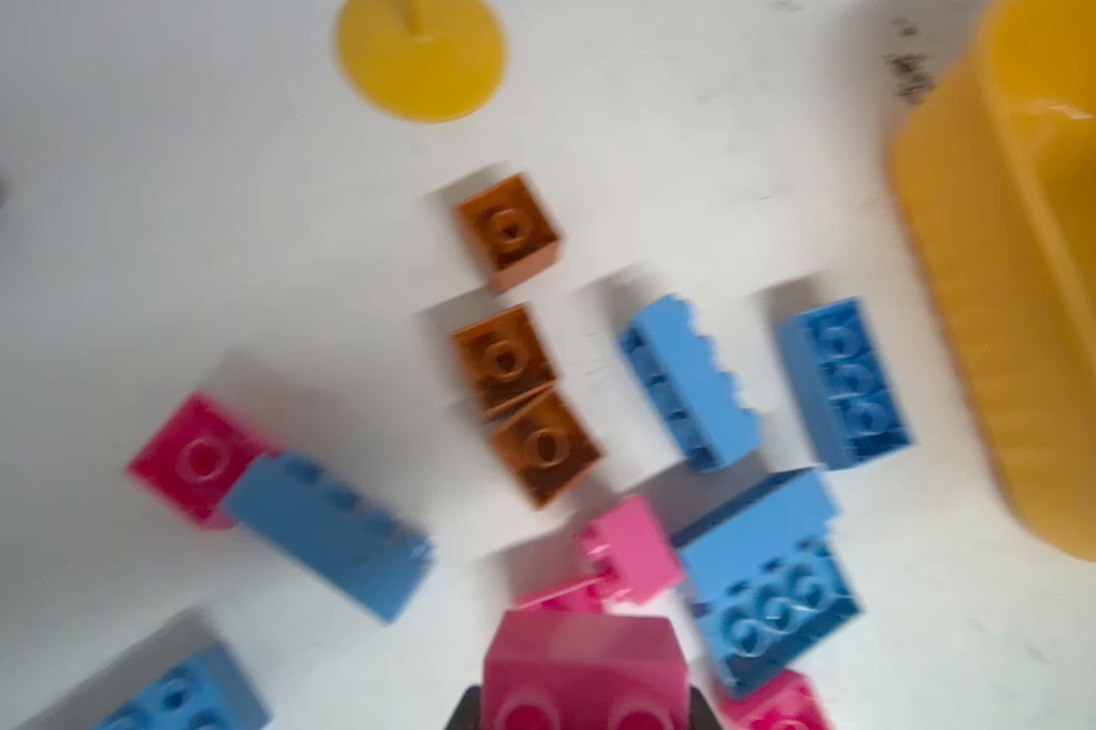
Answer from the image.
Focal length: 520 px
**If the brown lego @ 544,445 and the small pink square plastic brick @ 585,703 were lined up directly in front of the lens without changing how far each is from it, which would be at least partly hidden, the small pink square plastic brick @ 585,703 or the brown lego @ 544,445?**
the brown lego

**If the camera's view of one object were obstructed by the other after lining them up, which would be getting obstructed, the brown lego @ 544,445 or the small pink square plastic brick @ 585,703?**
the brown lego

